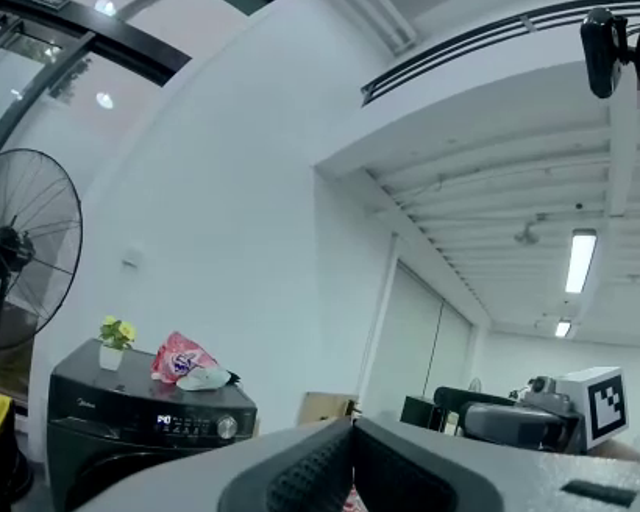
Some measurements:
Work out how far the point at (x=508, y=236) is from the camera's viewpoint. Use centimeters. Looks like 203.2cm.
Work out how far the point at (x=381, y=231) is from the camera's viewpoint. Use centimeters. That's 237.0cm.
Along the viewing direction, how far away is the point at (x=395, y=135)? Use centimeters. Roughly 139.1cm from the viewpoint.
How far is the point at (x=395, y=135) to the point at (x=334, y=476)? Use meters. 1.637m or so.
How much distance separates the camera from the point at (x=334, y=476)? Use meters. Its depth is about 0.071m.
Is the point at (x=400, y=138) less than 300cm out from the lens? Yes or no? Yes.
